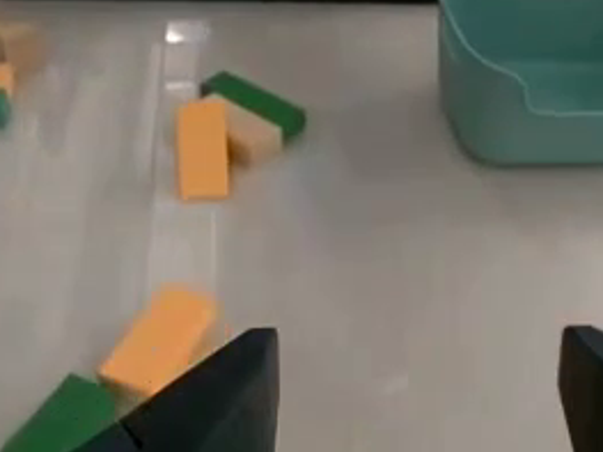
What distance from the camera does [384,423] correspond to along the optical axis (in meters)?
0.337

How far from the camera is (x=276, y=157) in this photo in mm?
480

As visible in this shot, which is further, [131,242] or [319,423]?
[131,242]

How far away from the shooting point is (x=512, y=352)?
0.368 metres

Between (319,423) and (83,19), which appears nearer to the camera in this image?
(319,423)

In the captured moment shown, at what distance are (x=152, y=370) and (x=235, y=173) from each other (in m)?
0.161

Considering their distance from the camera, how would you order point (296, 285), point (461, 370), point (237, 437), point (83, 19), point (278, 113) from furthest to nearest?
1. point (83, 19)
2. point (278, 113)
3. point (296, 285)
4. point (461, 370)
5. point (237, 437)

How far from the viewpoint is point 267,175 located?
46.6 centimetres

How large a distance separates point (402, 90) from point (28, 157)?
0.838ft

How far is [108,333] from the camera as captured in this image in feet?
1.228

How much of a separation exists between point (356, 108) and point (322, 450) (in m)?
0.266

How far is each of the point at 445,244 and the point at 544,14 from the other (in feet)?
0.723

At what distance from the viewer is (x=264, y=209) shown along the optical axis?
0.442 metres

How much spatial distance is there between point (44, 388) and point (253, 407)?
0.294 metres

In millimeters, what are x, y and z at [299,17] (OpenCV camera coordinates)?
(0, -171, 617)

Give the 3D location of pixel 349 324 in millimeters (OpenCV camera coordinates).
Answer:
(25, 50, 380)

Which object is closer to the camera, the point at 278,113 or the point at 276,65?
the point at 278,113

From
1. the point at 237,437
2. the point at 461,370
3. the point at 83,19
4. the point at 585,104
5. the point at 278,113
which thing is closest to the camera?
the point at 237,437

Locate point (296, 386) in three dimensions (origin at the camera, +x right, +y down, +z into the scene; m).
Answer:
(-0.001, 0.076, 0.352)

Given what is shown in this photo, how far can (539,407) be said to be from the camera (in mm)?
344

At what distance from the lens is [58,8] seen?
24.22 inches

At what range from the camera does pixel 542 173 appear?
47.4cm

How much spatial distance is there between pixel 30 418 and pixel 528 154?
1.046 ft
